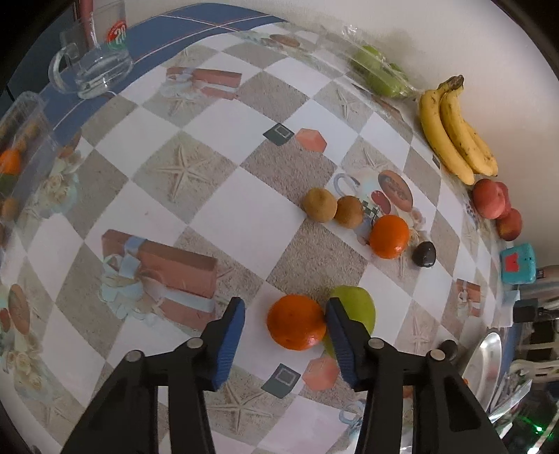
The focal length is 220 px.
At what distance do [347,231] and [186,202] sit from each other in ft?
0.426

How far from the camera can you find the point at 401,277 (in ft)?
0.601

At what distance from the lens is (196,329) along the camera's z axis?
0.127 metres

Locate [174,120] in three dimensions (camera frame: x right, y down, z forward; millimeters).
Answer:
(-98, -113, 152)

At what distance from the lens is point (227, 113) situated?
0.167 metres

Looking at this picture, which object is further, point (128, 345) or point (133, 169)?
point (133, 169)

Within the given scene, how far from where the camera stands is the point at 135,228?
0.128 meters

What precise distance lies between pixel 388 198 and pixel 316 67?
0.204 metres

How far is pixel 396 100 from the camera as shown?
264 mm

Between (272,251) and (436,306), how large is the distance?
0.198 metres

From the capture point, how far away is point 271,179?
16.5cm

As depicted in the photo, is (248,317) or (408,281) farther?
(408,281)

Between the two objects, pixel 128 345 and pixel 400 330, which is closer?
pixel 128 345

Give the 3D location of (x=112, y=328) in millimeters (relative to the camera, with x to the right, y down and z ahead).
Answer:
(-121, 59, 108)

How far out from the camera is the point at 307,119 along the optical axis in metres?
0.190

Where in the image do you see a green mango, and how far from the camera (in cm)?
(360, 307), 12.6 cm

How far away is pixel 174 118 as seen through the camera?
0.500 feet

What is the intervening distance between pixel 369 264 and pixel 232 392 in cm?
14.9
